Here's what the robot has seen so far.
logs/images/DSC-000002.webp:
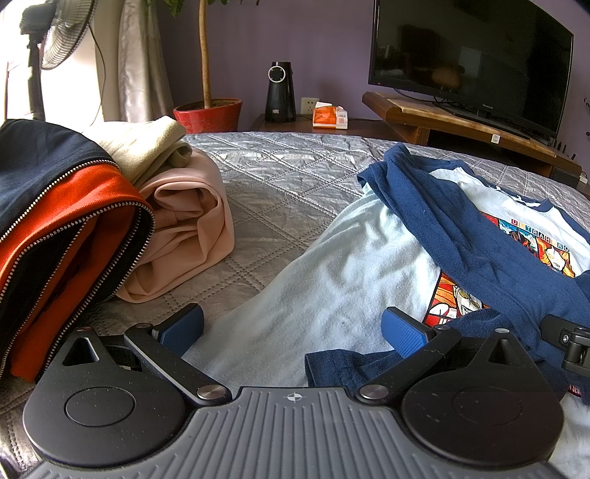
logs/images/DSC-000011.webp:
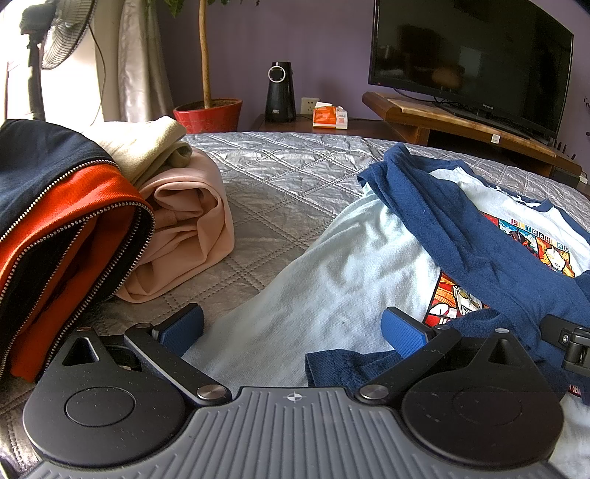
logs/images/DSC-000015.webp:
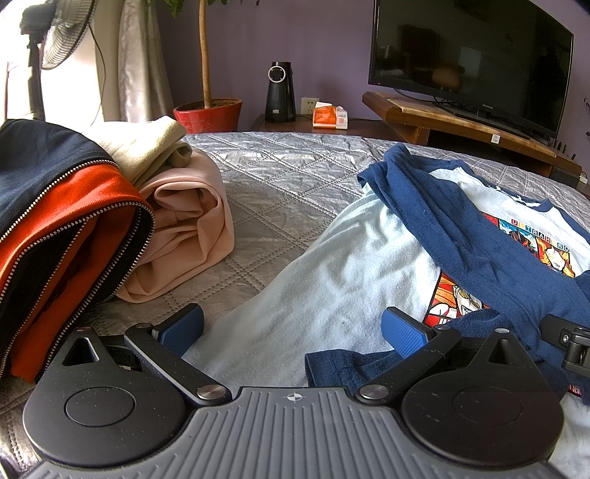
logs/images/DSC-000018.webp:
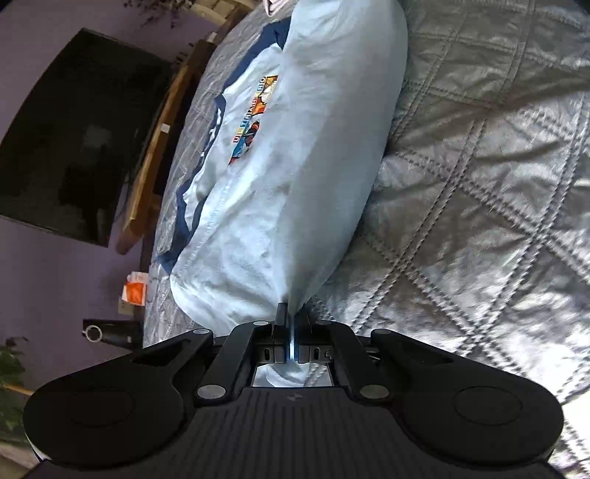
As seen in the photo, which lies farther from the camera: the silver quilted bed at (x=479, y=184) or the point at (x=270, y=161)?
point at (x=270, y=161)
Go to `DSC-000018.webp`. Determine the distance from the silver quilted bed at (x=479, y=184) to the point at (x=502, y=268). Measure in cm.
3.5
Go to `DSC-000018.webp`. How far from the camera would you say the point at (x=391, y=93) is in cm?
11.5
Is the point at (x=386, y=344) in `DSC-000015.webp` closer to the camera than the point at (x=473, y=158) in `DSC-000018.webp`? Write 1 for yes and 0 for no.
0
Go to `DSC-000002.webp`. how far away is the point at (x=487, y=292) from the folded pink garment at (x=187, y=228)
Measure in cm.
20.4
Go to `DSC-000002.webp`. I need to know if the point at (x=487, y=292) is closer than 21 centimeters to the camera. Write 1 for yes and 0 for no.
1
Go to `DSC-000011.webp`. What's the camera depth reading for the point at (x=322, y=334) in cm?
12.0
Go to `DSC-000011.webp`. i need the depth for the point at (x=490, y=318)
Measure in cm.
11.4
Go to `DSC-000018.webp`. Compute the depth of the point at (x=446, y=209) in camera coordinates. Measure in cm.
8.7
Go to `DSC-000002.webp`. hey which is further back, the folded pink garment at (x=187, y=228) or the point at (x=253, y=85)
point at (x=253, y=85)
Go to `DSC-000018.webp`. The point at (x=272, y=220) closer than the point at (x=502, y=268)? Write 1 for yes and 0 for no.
0
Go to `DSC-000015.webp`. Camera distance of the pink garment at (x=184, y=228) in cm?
15.5
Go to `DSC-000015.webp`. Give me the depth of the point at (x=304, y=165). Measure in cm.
29.0
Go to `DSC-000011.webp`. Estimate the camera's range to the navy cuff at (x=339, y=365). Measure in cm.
10.2
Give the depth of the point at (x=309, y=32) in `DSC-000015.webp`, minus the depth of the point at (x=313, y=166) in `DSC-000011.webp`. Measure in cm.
80.0
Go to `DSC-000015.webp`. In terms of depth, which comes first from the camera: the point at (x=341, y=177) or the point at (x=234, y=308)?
point at (x=234, y=308)
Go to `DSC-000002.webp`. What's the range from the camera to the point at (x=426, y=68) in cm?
71.6
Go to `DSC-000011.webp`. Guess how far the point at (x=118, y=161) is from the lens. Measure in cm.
13.5
